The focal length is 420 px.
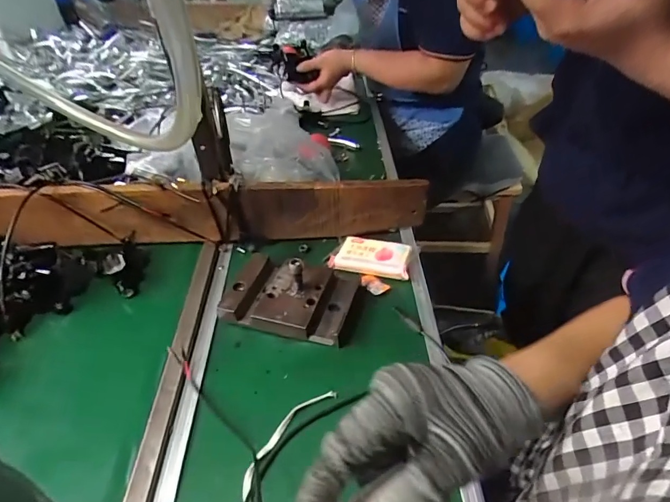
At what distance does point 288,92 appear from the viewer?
0.949 metres

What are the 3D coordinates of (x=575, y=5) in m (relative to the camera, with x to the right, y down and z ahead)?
(0.142, -0.144, 0.238)

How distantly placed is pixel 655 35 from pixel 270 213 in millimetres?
451

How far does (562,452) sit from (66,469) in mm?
475

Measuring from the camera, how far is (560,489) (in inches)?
8.50

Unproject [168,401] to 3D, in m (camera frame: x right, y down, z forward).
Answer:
(-0.165, 0.150, 0.434)

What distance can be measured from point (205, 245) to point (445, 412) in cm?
46.2

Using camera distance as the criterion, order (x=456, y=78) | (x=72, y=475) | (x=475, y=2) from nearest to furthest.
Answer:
(x=475, y=2)
(x=72, y=475)
(x=456, y=78)

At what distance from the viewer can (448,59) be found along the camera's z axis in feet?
2.515

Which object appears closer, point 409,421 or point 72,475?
point 409,421

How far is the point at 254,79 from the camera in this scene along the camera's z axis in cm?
104.0

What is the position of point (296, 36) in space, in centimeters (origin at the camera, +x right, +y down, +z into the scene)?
(-10.4, -59.9, 120.2)

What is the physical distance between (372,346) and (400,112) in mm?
643

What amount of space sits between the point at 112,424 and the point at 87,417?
27 millimetres

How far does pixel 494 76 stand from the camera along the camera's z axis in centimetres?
133.5

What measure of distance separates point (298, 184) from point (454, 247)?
2.558 ft

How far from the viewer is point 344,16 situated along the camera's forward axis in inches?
49.20

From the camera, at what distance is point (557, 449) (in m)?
0.226

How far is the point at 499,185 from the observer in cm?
110.0

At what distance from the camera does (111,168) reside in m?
0.670

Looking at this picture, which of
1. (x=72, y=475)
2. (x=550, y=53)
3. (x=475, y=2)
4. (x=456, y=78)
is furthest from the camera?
(x=550, y=53)

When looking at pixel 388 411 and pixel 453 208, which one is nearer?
pixel 388 411

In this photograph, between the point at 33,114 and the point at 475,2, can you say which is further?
the point at 33,114
